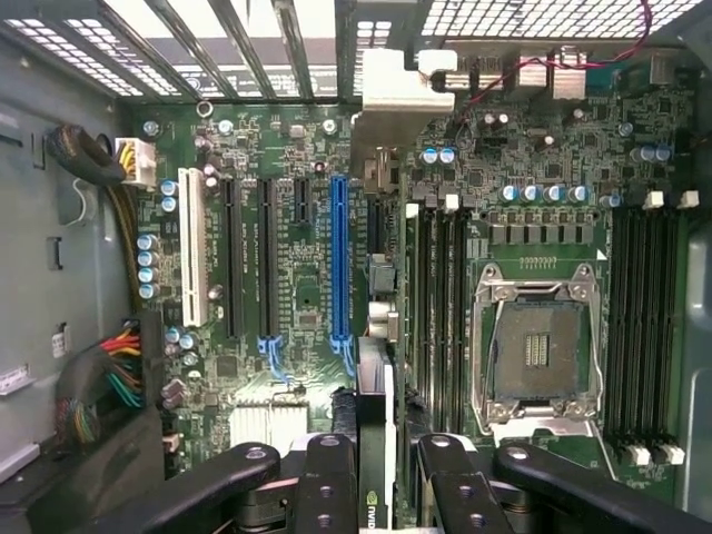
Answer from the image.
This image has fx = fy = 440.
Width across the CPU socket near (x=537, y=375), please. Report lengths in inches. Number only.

2.9

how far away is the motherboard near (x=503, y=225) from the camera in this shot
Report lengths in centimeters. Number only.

24.9

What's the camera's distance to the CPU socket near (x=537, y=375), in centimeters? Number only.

25.9

